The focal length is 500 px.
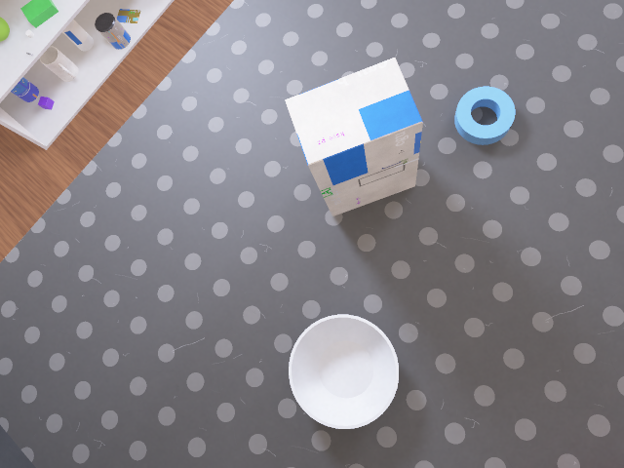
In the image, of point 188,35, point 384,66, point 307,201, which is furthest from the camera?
point 188,35

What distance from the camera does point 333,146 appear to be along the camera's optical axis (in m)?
0.418

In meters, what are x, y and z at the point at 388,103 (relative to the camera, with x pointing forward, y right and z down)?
(0.419, 0.064, -0.108)

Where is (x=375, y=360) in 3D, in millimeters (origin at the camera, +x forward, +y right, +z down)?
(533, 68, 134)

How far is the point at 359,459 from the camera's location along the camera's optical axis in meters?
0.521

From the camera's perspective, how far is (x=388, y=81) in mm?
423

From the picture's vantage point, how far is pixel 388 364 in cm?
51.9

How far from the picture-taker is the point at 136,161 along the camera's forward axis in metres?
0.640

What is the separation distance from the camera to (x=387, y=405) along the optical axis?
495 mm

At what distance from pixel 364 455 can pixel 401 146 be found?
0.317 metres

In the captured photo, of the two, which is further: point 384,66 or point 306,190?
point 306,190

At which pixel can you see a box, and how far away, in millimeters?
(360, 136), 416 millimeters

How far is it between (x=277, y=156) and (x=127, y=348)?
0.945 feet

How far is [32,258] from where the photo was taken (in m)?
0.634

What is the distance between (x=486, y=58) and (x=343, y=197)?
0.251m

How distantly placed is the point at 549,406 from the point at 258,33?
1.808 ft

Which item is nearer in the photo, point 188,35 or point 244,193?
point 244,193

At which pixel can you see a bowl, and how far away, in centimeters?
(343, 371), 53.9 centimeters

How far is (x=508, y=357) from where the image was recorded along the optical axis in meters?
0.519
